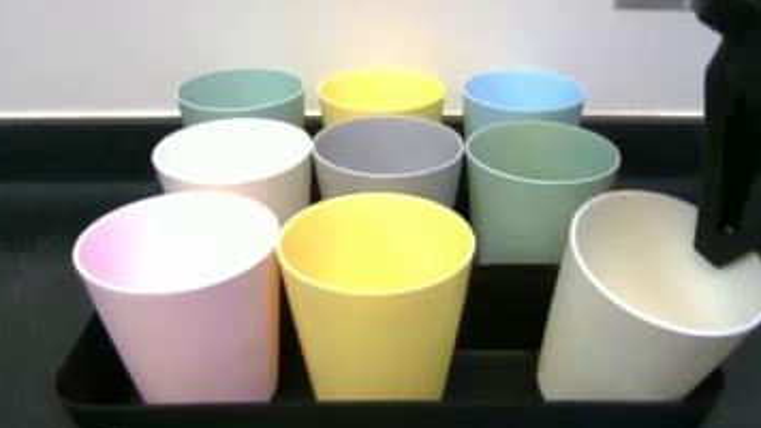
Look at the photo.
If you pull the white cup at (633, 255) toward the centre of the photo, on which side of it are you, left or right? left
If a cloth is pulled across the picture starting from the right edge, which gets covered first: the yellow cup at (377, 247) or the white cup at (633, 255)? the white cup
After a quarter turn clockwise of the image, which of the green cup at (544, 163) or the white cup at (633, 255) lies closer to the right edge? the green cup
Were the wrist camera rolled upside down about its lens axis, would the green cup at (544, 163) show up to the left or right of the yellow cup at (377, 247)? left
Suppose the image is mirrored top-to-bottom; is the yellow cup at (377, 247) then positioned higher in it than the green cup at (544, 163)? yes
